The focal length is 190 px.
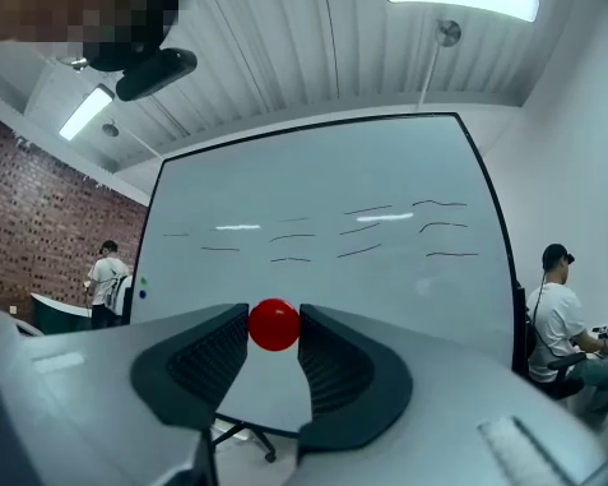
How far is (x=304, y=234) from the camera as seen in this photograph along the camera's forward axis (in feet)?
1.69

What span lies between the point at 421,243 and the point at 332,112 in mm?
1696

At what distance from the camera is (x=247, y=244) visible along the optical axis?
53.4 centimetres

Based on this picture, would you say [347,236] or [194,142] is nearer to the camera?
[347,236]

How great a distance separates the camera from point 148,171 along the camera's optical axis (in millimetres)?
2331

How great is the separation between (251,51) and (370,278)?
1.82 m

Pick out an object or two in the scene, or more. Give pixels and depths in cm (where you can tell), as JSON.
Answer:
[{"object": "whiteboard", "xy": [374, 272], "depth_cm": 46.8}, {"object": "small red magnet", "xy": [274, 322]}]

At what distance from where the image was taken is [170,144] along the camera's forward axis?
2001 mm

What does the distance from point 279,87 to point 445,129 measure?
63.16 inches

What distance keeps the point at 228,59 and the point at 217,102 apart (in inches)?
20.75

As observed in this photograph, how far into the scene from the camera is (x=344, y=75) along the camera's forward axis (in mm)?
1361

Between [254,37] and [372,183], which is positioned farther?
[254,37]

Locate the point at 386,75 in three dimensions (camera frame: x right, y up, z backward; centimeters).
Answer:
(83.7, 148.5, -134.4)

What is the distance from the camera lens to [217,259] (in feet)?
1.77

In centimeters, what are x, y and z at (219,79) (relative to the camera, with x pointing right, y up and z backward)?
(-73.9, 149.6, -127.2)

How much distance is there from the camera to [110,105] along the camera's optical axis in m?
1.15

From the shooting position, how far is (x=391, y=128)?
0.54 m

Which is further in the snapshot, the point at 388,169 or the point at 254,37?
the point at 254,37
